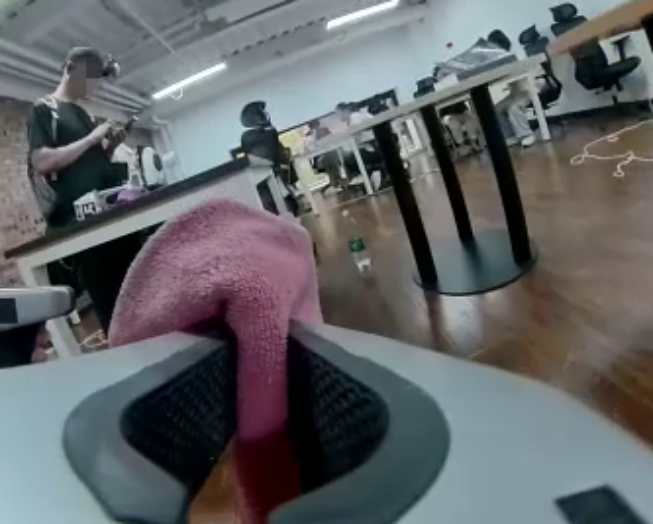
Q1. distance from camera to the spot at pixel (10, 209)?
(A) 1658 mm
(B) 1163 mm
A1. (A) 1658 mm

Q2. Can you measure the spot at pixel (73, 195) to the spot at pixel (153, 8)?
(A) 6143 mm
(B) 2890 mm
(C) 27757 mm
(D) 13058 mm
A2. (B) 2890 mm

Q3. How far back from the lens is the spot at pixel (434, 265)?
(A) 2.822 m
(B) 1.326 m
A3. (B) 1.326 m

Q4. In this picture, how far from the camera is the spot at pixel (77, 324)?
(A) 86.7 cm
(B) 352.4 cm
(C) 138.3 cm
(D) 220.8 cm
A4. (D) 220.8 cm

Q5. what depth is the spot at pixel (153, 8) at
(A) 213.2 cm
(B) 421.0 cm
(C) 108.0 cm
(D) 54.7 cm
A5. (A) 213.2 cm

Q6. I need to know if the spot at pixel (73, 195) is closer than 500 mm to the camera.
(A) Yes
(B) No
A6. (B) No

